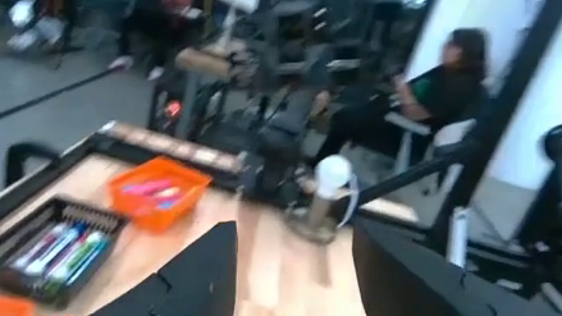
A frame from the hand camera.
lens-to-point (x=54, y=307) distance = 17.9 inches
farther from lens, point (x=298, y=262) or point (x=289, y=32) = Point (x=298, y=262)
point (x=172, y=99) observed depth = 108.8 inches
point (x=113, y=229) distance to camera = 22.3 inches
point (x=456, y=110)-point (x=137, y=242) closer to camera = Point (x=137, y=242)
